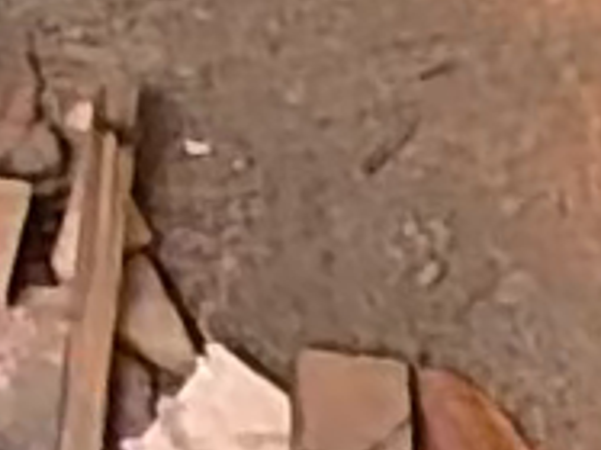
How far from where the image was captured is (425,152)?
1050mm

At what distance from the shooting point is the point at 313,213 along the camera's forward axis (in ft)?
3.423

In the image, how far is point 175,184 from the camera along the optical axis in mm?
1041

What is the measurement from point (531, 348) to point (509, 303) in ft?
0.086

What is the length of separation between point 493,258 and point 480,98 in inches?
3.41

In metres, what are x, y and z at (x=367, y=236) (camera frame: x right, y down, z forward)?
(0.035, 0.006, 1.043)

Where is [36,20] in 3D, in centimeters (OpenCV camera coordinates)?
(-14.2, -11.0, 104.5)

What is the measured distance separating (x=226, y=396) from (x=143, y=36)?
203 millimetres

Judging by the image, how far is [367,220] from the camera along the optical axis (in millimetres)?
1045

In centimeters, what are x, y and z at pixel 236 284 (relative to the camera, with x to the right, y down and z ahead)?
(-3.4, 3.2, 103.5)

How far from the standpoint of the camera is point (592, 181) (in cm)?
105.0

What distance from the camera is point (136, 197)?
1.037m

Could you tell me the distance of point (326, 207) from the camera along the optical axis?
3.426 ft

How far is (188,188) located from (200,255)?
0.122ft

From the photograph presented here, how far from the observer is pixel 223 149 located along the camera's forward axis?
1046mm

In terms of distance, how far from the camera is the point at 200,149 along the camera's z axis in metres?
1.045

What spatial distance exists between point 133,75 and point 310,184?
0.111 m
